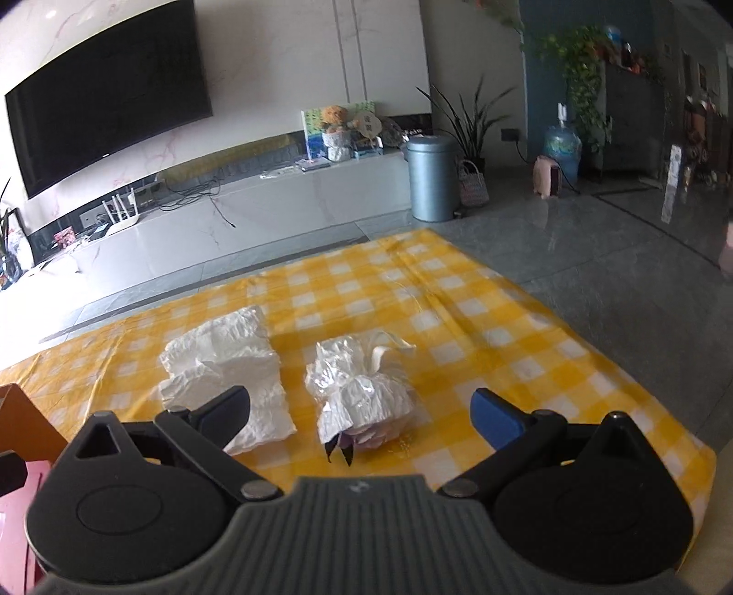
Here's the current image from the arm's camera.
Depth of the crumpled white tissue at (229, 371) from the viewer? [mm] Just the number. 286
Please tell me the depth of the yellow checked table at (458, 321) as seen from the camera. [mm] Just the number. 365
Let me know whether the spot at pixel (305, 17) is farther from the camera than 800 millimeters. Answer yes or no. yes
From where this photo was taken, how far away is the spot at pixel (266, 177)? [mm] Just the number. 1526
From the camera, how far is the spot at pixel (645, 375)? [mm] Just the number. 679
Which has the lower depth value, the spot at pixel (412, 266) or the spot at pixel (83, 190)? spot at pixel (412, 266)
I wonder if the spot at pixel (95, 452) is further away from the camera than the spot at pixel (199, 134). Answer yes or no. no
